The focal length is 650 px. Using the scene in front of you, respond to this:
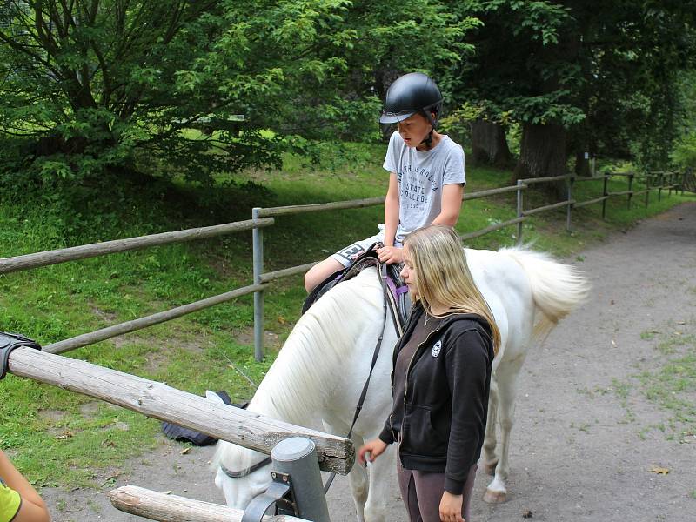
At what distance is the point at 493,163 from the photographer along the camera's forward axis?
1714cm

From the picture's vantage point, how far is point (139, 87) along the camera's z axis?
6.61 meters

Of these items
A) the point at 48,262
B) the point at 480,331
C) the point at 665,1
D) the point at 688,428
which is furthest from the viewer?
the point at 665,1

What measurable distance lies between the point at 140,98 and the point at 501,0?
660cm

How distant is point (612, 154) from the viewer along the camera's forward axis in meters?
18.0

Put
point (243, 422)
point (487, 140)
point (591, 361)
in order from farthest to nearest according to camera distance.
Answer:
point (487, 140)
point (591, 361)
point (243, 422)

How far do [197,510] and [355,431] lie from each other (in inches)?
60.0

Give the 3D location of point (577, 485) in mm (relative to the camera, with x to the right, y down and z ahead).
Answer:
(1384, 1353, 3936)

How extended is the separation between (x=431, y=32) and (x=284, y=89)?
2.09 metres

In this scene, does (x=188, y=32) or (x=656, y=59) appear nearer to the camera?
(x=188, y=32)

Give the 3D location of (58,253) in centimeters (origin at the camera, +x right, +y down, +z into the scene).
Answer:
(-172, -4, 388)

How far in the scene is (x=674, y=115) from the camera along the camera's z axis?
16453 mm

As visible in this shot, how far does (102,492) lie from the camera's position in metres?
3.71

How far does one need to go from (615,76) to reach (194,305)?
1176 cm

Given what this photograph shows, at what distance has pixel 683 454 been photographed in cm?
427

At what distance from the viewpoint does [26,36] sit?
22.0 feet

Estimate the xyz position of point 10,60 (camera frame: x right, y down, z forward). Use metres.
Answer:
(-3.37, -2.01, 6.52)

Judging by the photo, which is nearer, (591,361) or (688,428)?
(688,428)

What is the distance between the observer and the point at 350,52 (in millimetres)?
7266

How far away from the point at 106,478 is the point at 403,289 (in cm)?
216

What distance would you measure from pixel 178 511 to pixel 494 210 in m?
11.5

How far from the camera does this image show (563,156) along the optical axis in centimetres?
1392

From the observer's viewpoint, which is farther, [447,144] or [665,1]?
[665,1]
